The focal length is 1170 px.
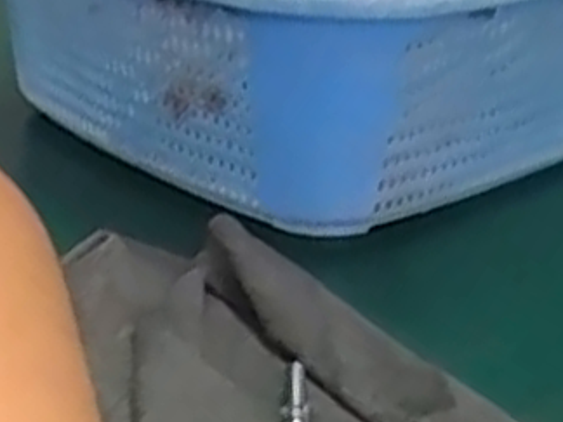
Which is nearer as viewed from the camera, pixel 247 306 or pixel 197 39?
pixel 247 306

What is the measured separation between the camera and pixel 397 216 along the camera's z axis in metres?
0.394

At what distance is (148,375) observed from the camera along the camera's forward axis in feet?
0.976

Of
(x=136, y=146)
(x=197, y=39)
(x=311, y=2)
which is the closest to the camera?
(x=311, y=2)

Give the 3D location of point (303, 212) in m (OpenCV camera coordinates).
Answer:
(0.007, 0.001, 0.387)

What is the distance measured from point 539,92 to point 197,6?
5.00 inches

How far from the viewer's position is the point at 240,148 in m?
0.376

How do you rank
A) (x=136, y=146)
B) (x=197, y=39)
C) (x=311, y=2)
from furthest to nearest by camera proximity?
(x=136, y=146) > (x=197, y=39) > (x=311, y=2)

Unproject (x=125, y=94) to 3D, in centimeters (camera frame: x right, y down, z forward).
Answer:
(-5.4, -4.0, 40.2)

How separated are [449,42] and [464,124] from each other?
0.050m

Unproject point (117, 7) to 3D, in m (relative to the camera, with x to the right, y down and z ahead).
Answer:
(-0.054, -0.066, 0.379)

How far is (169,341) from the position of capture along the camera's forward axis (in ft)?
1.015

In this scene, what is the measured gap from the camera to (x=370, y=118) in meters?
0.359

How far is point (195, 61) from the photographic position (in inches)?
14.47

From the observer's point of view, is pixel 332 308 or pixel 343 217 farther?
pixel 343 217

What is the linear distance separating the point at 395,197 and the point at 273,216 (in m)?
0.041

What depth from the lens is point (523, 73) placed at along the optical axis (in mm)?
389

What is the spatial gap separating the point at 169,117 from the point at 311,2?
0.285ft

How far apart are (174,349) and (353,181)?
0.097m

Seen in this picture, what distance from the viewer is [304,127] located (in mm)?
363

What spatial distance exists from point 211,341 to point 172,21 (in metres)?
0.107

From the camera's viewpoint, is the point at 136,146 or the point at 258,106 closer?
the point at 258,106

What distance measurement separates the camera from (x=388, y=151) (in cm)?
37.3
